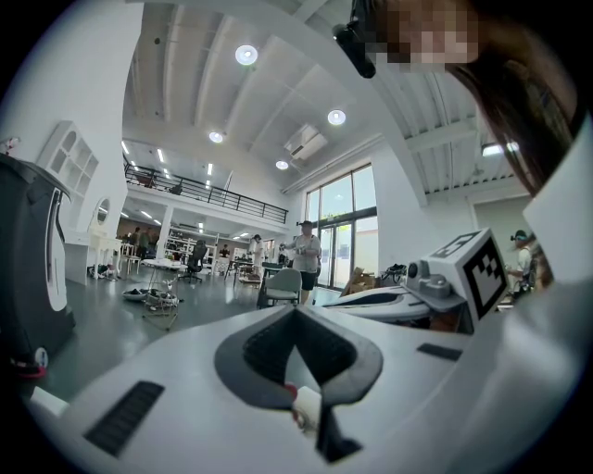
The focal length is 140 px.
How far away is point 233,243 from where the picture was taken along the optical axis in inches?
263.08

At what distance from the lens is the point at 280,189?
276.77 inches

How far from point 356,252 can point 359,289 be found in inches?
57.10

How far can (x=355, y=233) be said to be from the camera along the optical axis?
4.17 meters

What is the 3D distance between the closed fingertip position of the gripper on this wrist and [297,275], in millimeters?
1563

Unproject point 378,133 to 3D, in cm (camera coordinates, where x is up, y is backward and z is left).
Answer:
(295.6, -309.0, -243.1)

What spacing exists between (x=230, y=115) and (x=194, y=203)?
3.62 m

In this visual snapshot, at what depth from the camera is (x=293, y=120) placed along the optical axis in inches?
162.53

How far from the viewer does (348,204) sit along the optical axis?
447.9 cm

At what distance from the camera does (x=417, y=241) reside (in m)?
2.44

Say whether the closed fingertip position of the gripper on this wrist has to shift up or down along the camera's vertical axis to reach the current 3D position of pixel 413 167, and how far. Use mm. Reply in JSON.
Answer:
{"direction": "up", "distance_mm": 1059}

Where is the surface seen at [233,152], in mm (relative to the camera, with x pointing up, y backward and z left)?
(3947, -5637, 2796)

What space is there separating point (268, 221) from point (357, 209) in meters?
3.71

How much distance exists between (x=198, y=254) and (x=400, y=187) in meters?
5.34

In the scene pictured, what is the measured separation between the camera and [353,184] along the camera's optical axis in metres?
4.42

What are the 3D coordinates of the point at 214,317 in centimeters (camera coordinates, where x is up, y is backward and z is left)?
(-106.6, -153.5, 104.2)

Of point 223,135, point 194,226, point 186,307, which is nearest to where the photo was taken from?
point 186,307

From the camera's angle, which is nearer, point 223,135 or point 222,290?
point 222,290

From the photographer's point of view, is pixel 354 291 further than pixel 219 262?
No

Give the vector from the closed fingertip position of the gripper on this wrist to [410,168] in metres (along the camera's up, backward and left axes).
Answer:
(1.040, -1.452, -1.686)

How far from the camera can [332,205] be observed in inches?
200.81

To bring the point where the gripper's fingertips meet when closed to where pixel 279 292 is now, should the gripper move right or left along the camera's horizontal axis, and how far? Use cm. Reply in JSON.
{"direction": "left", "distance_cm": 20.0}

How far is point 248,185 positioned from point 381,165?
544.8 centimetres

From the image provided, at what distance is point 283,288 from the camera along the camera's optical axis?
1574mm

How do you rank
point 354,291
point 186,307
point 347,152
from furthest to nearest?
point 347,152 → point 354,291 → point 186,307

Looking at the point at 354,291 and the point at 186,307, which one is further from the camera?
the point at 354,291

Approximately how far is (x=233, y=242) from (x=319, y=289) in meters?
4.72
